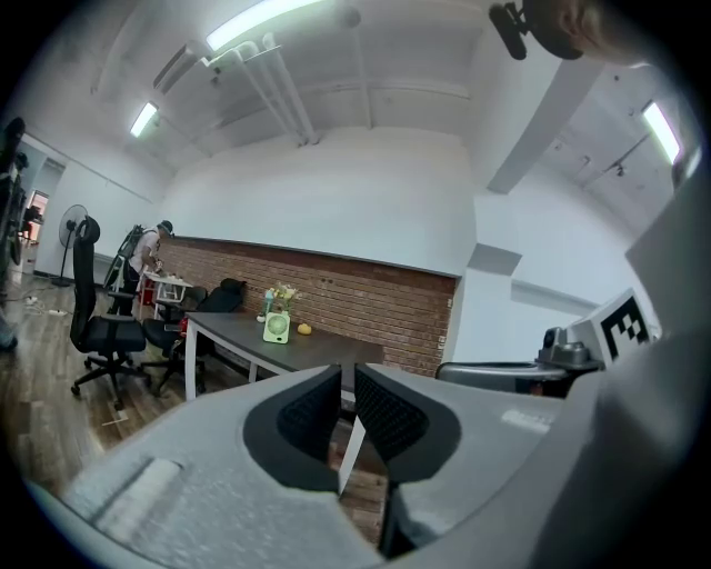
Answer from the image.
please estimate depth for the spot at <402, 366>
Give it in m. about 1.28 m
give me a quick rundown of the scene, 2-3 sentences It's an indoor workspace with a wood-look floor, white walls and a low brick section along the back. A dark-topped table holds a few small items, with black office chairs beside it and a person at a white table further back. The gripper's black-padded jaws are in the foreground.
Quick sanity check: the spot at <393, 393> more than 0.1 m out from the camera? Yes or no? no
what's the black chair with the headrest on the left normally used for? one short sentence It's for sitting on, usually while working at a desk.
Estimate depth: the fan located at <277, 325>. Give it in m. about 0.88 m
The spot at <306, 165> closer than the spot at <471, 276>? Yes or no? no
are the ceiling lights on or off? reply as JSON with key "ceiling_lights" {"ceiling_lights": "on"}
